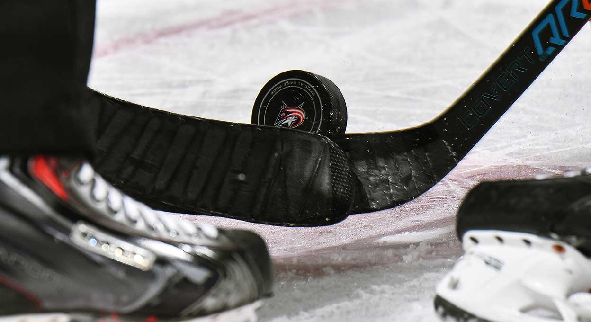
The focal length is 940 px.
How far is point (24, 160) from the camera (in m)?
0.41
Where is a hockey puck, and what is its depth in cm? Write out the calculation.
Pixel: (301, 103)
Endpoints: (256, 98), (346, 109)
Size in the image = √((346 − 256)² + (109 − 98)²) = 91 px
Actual size ≈ 7.5 cm
Depth = focal length × actual size ÷ size in the image = 940 × 7.5 ÷ 91 = 77.5 cm
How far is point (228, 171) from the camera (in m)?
0.63
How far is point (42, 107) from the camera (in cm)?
39.7
